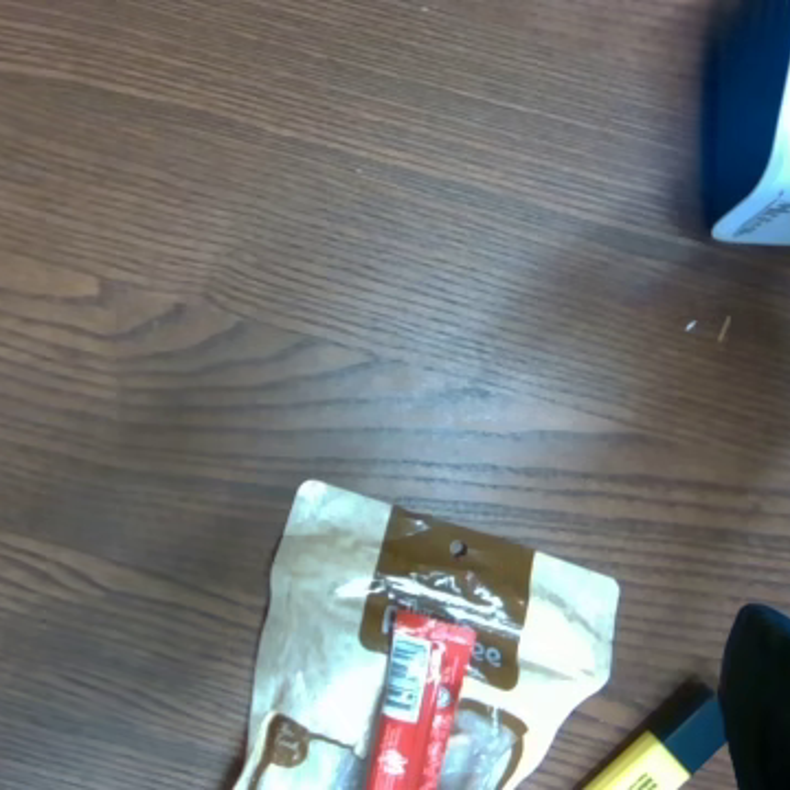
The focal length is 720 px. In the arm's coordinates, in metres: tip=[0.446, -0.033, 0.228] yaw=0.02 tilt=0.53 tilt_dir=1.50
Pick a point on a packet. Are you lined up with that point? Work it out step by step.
Packet: pixel (374, 560)
Where the gripper would land: (300, 506)
Gap right in the picture ≈ 0.033 m
Gap up in the picture ≈ -0.023 m
Picture right, in the arm's axes = (cos(yaw), sin(yaw)) = (cos(0.02), sin(0.02)) = (1.000, 0.020)
Picture up, in the arm's axes = (-sin(yaw), cos(yaw)) = (-0.020, 1.000)
Move = gap right · picture right + gap up · picture up = 0.033 · (1.000, 0.020) + (-0.023) · (-0.020, 1.000) = (0.033, -0.022) m
Target = tip + move = (0.446, -0.033) + (0.033, -0.022) = (0.479, -0.055) m
Length of the move = √(0.033² + (-0.022)²) = 0.040 m
Lined up (within 0.02 m)? 0.040 ≥ 0.02, so no
